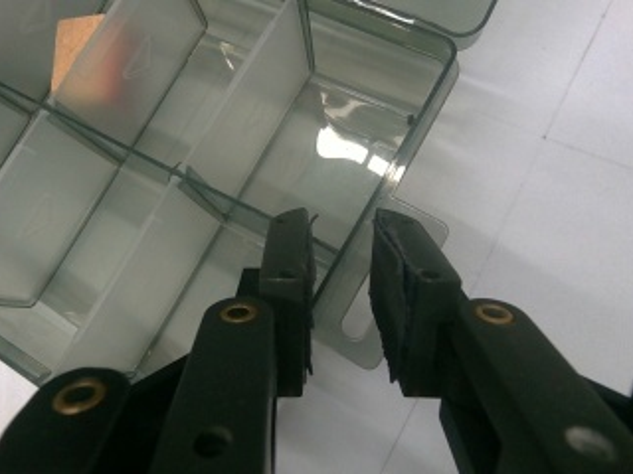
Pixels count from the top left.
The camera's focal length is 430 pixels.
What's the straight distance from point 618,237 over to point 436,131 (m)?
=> Approx. 0.065 m
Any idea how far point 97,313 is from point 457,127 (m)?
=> Approx. 0.125 m
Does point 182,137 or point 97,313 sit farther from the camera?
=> Point 182,137
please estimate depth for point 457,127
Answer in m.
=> Approx. 0.149 m
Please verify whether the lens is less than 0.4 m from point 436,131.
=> Yes
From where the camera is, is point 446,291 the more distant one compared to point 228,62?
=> No
